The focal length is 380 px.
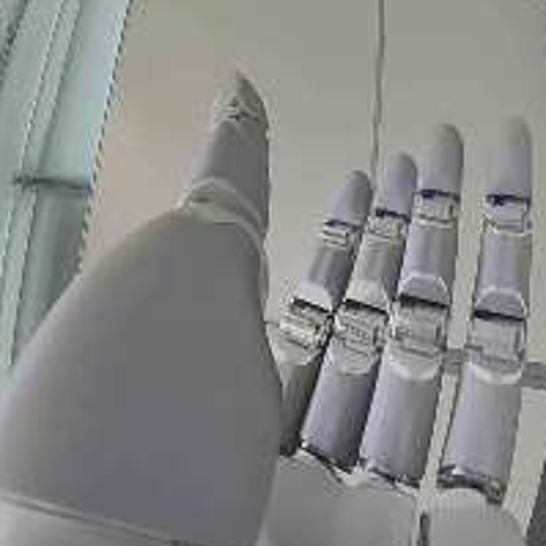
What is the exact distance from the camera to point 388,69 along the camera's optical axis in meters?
0.93

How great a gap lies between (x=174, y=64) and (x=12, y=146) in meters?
1.33

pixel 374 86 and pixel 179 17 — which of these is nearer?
pixel 374 86

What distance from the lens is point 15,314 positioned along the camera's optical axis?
1.86 meters

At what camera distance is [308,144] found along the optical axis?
3.226 feet

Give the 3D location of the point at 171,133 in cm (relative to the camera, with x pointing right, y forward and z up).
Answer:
(-31.7, 111.3, 35.5)

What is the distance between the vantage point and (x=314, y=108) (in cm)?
98.3

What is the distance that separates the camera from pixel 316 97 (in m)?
0.98

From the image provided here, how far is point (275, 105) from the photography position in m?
1.02

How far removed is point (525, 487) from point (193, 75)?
136.7 cm

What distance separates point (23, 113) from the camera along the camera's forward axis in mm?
1786

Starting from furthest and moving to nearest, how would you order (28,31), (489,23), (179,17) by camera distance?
(28,31)
(179,17)
(489,23)

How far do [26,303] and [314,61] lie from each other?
1.90 m

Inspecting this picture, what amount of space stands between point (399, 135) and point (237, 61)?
51.0cm

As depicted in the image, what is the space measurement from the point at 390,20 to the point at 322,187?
43.4 centimetres

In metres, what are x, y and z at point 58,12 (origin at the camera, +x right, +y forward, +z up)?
(-1.318, 1.852, 1.315)

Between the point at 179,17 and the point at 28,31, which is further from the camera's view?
the point at 28,31

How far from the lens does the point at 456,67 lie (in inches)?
34.50

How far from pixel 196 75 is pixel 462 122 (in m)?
0.79

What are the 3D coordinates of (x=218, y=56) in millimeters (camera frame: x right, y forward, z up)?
(-163, 1077, 543)

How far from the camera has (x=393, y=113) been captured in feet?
3.02

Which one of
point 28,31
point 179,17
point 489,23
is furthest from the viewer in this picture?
point 28,31

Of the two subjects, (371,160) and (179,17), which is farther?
(179,17)
